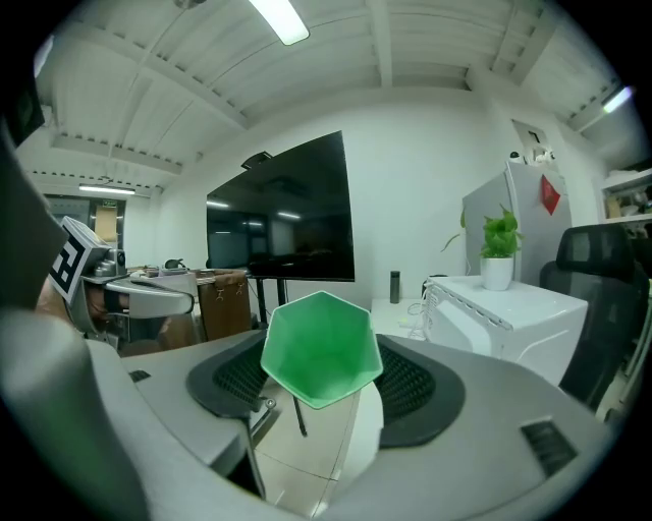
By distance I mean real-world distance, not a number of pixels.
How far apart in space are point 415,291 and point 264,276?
103.2cm

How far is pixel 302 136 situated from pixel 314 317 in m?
1.655

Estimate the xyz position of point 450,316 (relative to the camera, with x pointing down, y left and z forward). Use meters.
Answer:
(0.145, -0.322, 0.305)

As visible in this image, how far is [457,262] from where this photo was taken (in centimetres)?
89.2

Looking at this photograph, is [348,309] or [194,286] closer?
[348,309]

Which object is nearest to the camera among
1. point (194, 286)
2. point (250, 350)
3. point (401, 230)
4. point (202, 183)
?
point (250, 350)

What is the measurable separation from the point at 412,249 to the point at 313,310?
1.122 meters

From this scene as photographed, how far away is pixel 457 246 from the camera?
2.908 ft

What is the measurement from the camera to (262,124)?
1.368m

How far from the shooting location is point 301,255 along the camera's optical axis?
72.2cm

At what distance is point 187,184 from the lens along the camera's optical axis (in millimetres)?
1927

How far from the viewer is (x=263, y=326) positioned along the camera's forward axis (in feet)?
3.309

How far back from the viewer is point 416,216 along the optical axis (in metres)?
0.984

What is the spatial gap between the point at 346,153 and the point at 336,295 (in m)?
1.176

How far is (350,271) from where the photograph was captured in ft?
2.056

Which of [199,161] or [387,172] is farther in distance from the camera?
[199,161]

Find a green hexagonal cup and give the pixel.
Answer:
(320, 350)

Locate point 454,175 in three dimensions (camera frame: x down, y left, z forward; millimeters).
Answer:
(-623, -990, 849)
